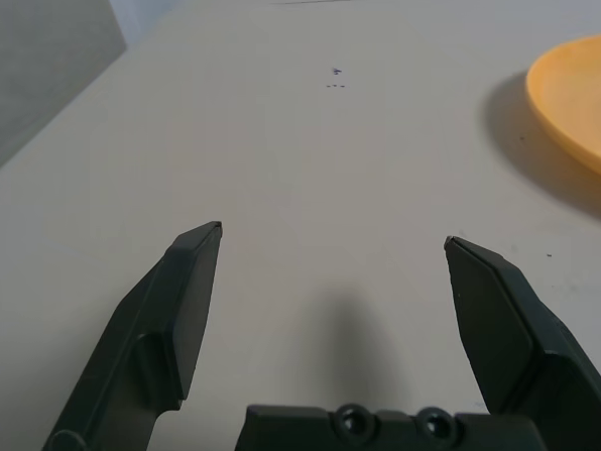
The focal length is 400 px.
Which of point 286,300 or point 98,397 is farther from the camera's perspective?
point 286,300

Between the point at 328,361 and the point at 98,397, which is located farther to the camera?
the point at 328,361

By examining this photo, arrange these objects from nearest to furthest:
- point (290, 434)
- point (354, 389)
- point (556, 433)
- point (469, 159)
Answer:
point (290, 434), point (556, 433), point (354, 389), point (469, 159)

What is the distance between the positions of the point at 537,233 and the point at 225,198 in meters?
0.163

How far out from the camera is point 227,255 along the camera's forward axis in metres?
0.205

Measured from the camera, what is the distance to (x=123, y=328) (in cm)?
7.8

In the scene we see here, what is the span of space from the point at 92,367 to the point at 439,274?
0.469ft

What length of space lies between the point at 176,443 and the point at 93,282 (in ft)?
0.338

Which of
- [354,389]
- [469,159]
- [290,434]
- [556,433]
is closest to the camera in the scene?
[290,434]

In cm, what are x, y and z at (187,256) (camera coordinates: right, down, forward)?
(-2.8, 0.8, 9.9)

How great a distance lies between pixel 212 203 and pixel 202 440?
0.130m

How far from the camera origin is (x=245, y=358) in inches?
6.40

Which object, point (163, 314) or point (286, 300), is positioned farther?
point (286, 300)

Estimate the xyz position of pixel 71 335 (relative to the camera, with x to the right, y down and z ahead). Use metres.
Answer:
(-0.107, 0.051, 0.186)

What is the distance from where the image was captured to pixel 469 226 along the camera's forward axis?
19.0 cm

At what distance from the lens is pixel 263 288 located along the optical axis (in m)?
0.186

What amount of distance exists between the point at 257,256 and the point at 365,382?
0.082 metres

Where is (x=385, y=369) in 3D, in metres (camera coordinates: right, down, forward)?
(0.032, 0.054, 0.149)

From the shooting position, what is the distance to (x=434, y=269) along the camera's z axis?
0.581ft

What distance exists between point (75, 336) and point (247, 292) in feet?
0.272

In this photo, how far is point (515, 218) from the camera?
188 millimetres

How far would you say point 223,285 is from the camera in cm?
19.0

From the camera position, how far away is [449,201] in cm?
20.3
